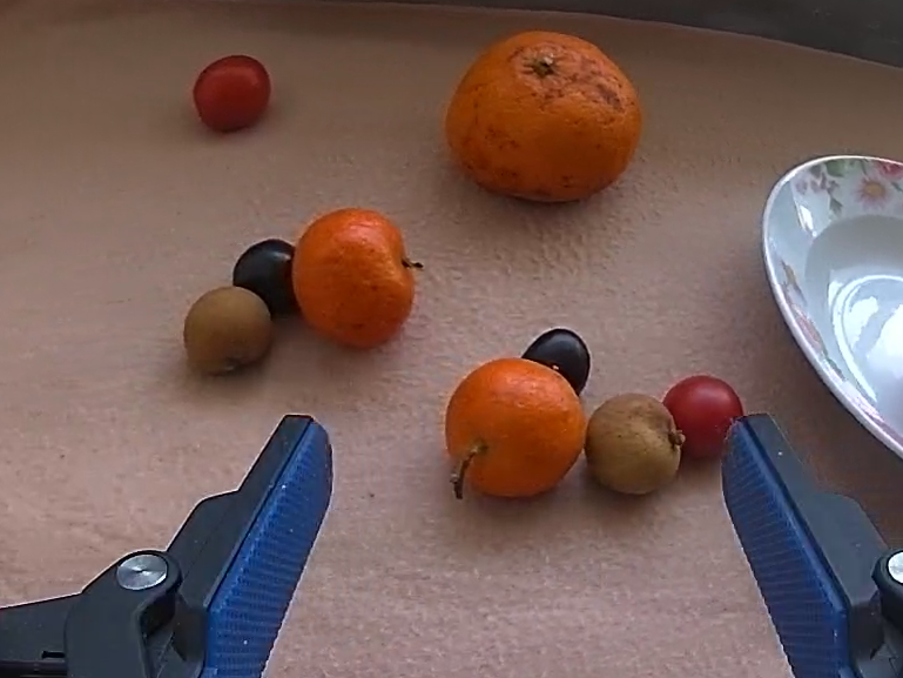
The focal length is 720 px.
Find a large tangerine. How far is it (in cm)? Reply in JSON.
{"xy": [543, 116], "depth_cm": 25.0}
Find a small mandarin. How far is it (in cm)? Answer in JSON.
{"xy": [516, 428], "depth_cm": 17.4}
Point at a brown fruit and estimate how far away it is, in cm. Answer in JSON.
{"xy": [633, 445], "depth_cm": 18.4}
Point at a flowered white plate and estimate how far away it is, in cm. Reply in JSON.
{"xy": [848, 257], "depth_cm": 27.9}
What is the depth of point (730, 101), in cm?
36.6
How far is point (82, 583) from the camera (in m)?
0.14
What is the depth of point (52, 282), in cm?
20.7
